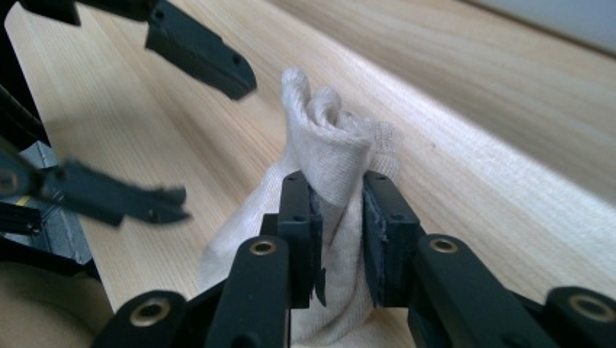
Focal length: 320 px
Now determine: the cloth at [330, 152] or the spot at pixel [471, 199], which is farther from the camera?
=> The spot at pixel [471, 199].
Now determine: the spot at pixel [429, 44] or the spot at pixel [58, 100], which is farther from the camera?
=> The spot at pixel [58, 100].
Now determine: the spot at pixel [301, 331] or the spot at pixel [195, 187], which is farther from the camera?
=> The spot at pixel [195, 187].
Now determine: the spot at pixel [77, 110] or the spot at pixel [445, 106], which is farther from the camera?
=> The spot at pixel [77, 110].
